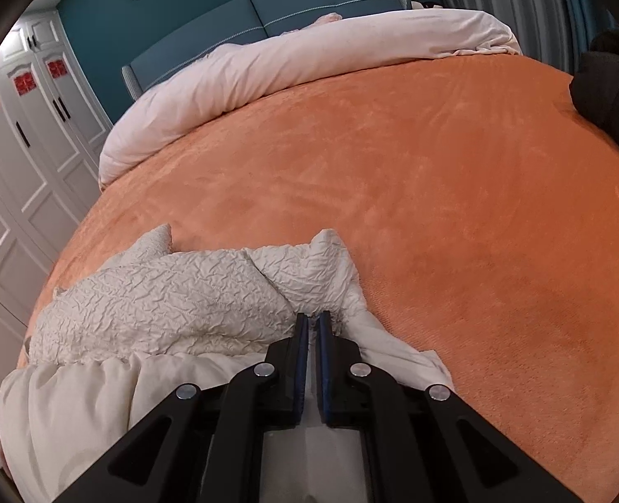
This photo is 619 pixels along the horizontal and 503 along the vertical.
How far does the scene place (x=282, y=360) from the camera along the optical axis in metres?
0.086

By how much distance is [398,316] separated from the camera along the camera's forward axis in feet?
0.373

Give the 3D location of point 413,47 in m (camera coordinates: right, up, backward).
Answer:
(0.284, 0.573, -0.494)

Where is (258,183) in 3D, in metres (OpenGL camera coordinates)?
(-0.053, 0.070, -0.253)

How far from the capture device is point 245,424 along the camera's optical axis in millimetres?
52

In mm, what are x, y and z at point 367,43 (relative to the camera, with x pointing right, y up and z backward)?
(147, 556, -496)

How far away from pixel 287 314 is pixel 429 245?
8.7 centimetres

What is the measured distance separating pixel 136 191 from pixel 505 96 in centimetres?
74.8

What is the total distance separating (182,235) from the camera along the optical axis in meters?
0.243

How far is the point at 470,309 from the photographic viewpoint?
101 mm

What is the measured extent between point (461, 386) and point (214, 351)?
12.1 centimetres

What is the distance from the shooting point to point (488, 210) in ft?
0.435

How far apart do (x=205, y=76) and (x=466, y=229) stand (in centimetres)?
80.3

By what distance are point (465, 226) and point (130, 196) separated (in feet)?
2.077

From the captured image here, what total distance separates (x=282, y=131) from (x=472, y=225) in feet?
0.981

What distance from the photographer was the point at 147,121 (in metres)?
0.659

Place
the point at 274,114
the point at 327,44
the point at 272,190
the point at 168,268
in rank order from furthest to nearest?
the point at 327,44 → the point at 274,114 → the point at 272,190 → the point at 168,268

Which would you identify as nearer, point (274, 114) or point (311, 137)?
point (311, 137)

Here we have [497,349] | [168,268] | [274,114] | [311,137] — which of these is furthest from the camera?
[274,114]

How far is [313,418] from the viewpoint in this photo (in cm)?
6.9

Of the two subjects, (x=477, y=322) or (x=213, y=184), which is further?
(x=213, y=184)

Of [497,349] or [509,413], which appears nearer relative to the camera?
[509,413]

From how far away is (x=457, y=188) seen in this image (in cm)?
15.5
